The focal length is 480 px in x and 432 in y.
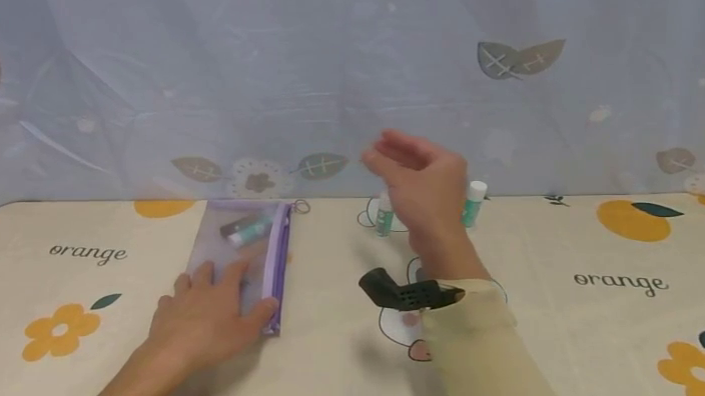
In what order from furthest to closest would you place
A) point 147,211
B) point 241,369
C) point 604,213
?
point 604,213 > point 147,211 > point 241,369

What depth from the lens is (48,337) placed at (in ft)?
1.491

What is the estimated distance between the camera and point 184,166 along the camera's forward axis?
24.39 inches

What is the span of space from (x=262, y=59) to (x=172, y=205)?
0.266 metres

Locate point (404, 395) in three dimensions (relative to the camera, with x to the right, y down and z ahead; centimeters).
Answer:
(4.5, 20.0, 46.3)

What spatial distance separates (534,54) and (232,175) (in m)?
0.392

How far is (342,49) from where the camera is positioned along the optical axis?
1.739 feet

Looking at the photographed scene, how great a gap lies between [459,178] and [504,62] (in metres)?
0.205

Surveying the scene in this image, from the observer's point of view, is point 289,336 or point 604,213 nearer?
point 289,336

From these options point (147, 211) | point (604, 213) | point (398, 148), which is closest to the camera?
point (398, 148)

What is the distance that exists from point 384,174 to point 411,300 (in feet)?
0.422

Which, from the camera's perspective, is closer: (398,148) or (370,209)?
(398,148)

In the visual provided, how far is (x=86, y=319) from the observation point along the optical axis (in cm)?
48.1

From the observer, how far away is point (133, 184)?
63.4 centimetres

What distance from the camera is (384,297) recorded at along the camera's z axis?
16.12 inches

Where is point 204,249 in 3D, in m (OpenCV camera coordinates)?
(-0.178, 0.070, 0.567)

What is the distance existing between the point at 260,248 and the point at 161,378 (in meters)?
0.253

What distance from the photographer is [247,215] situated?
1.988 feet

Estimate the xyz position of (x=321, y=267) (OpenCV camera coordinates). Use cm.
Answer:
(-3.7, 9.2, 57.4)

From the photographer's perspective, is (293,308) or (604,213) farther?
(604,213)

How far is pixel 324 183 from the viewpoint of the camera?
0.671m

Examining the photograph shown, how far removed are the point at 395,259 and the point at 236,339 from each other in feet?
0.837

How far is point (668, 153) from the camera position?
72.2 centimetres
